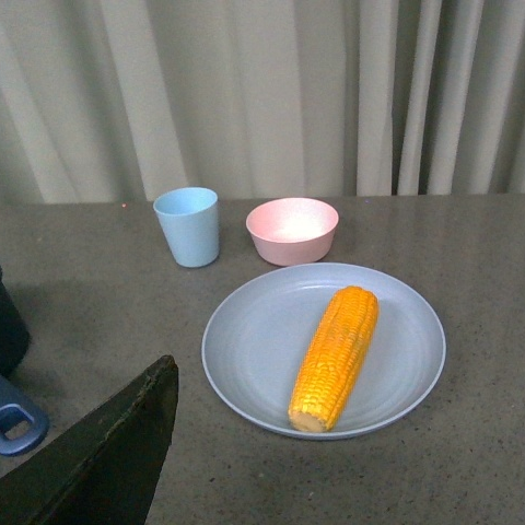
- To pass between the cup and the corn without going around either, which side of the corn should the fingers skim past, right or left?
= left
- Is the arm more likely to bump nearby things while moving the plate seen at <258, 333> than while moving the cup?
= yes
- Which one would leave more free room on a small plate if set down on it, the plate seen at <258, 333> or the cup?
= the cup
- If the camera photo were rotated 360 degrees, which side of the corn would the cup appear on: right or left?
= left
